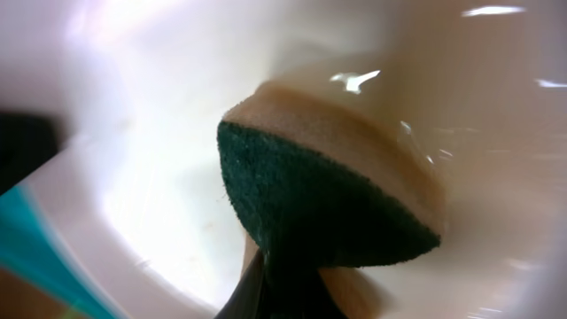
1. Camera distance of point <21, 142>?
103mm.
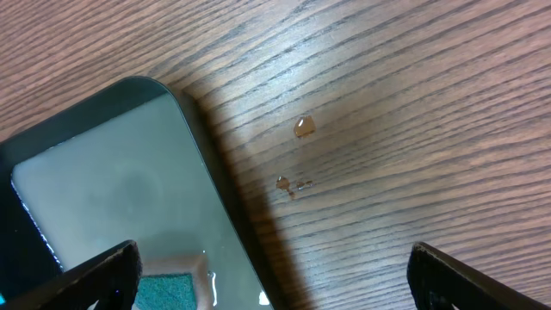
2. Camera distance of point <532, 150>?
167mm.
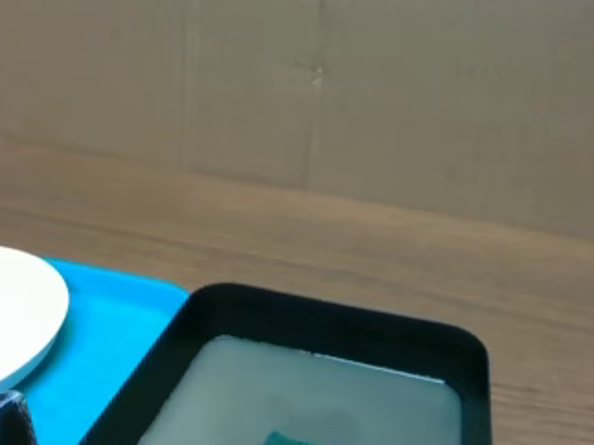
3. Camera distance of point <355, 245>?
550mm.
